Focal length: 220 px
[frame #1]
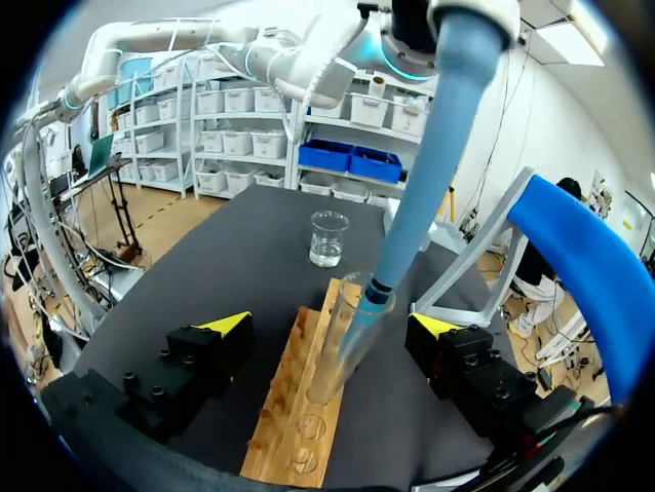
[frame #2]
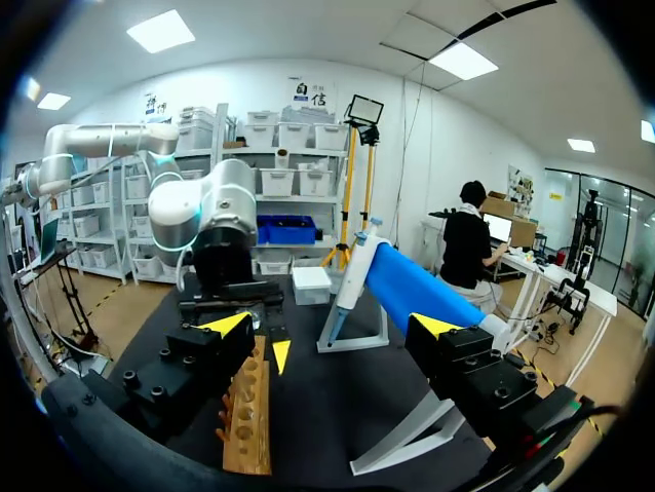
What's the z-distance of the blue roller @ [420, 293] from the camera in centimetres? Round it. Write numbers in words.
twenty centimetres
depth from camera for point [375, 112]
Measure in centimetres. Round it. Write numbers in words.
one hundred fifty-two centimetres
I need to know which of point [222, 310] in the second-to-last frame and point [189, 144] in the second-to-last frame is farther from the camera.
point [189, 144] in the second-to-last frame
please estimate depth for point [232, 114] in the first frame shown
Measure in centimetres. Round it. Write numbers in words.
one hundred fifty-seven centimetres
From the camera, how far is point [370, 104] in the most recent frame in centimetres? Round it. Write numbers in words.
one hundred forty-five centimetres
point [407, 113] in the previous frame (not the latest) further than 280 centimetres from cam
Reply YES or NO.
NO
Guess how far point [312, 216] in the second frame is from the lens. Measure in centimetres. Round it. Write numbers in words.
two hundred forty-five centimetres
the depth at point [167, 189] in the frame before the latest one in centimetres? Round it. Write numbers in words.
two hundred twenty-nine centimetres
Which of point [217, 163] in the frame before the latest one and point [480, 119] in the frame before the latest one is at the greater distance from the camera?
point [217, 163] in the frame before the latest one
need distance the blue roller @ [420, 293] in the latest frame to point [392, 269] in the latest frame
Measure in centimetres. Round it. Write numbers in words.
seven centimetres
